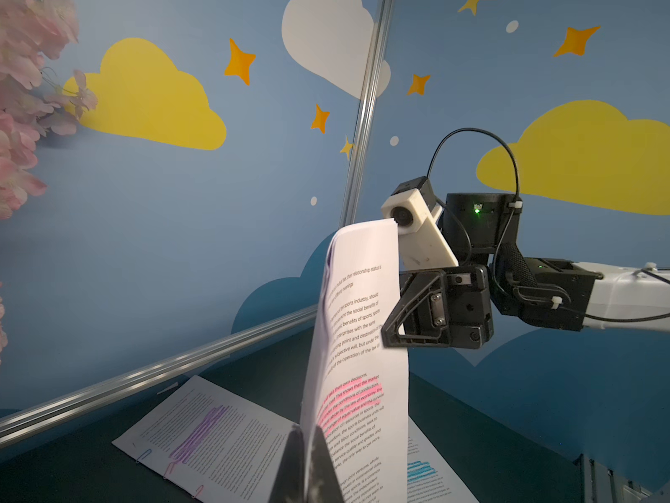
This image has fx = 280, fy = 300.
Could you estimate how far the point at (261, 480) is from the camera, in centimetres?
44.3 centimetres.
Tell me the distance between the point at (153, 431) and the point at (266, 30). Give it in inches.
29.4 inches.
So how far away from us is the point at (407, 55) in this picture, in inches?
31.7 inches.
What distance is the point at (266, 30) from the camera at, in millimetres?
566 millimetres.
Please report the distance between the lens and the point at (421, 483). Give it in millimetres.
513 millimetres.
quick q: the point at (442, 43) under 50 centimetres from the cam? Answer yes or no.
No.
